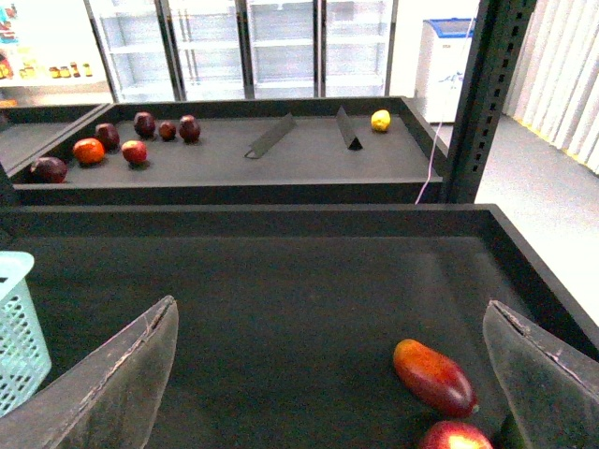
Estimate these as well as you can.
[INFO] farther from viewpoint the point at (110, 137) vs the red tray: no red tray in view
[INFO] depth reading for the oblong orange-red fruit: 476 mm
